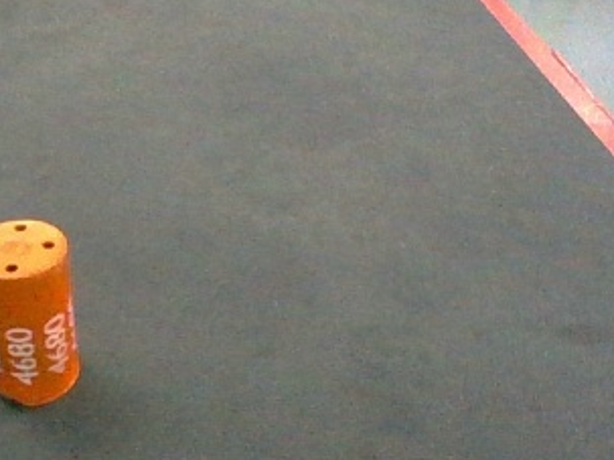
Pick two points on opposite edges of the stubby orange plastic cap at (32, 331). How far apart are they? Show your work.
Physical span ~ 9.1 cm
Endpoints: (11, 219), (46, 404)
Span in pixels = sqrt((46 - 11)**2 + (404 - 219)**2) = 188 px
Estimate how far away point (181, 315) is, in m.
0.453
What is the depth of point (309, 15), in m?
0.931
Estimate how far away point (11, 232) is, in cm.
37.8
